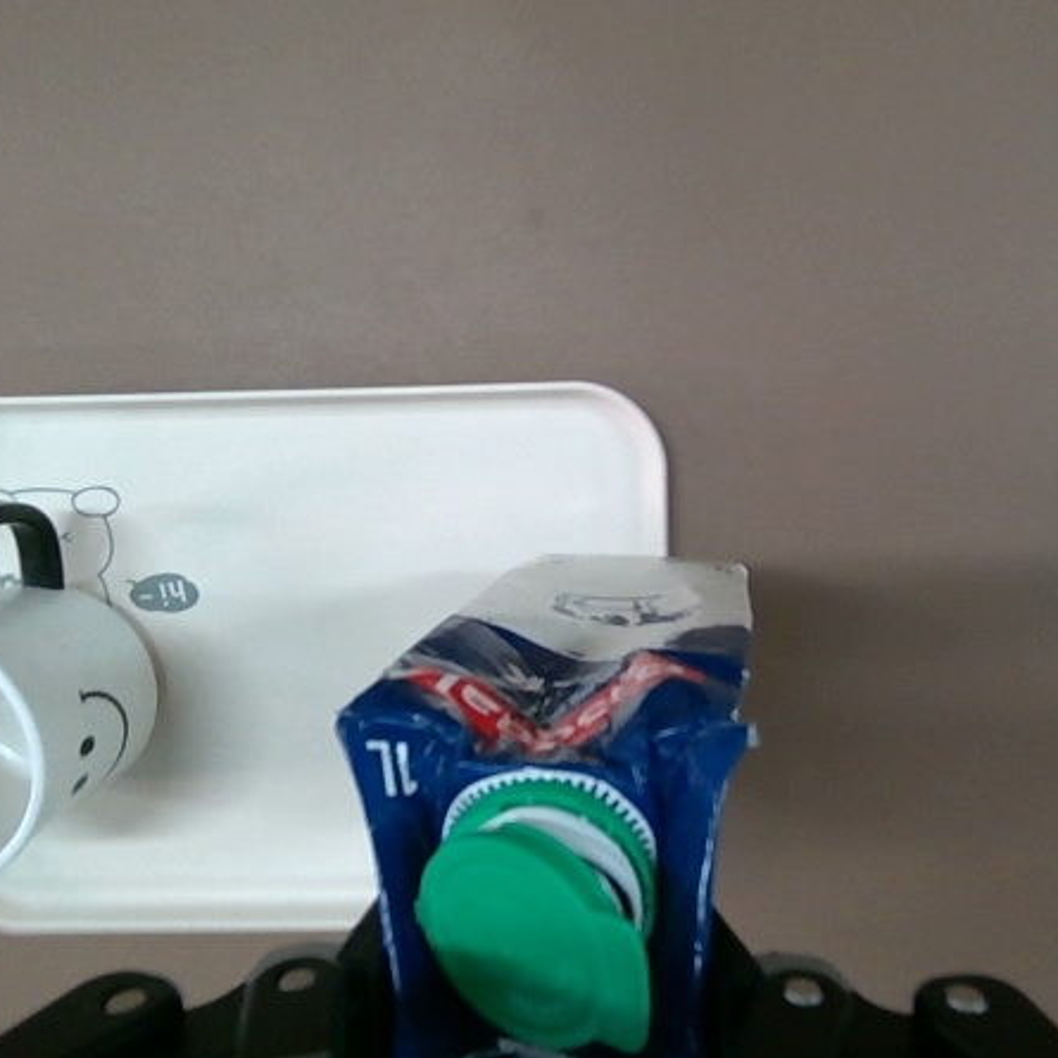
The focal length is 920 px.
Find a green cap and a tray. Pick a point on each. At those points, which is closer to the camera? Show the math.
Green cap: pixel (533, 940), depth ≈ 11.0 cm
Tray: pixel (286, 536), depth ≈ 36.8 cm
Comparison: 11.0 < 36.8
Answer: green cap
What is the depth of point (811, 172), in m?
0.344
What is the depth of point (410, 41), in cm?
34.0
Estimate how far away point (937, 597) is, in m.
0.369
